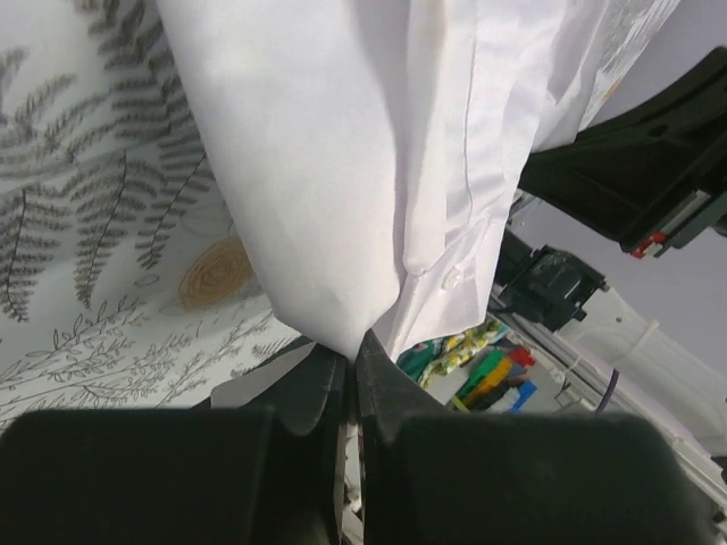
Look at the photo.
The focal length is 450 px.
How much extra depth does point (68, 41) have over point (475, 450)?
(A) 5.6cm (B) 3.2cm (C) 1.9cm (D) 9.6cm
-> (A)
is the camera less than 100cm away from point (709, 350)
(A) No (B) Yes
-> (B)
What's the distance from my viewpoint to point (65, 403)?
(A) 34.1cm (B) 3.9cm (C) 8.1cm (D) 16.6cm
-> (D)
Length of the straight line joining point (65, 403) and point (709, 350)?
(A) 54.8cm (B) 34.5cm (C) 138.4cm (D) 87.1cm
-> (D)
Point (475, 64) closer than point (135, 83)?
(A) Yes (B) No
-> (B)
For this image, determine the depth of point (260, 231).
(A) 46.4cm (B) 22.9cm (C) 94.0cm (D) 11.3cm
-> (D)
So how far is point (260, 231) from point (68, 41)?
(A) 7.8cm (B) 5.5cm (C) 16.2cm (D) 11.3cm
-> (B)
